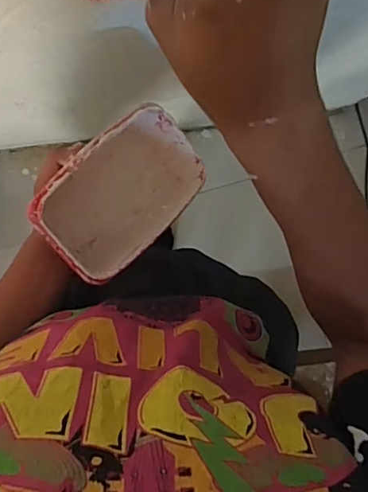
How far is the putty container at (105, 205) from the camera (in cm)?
49.0
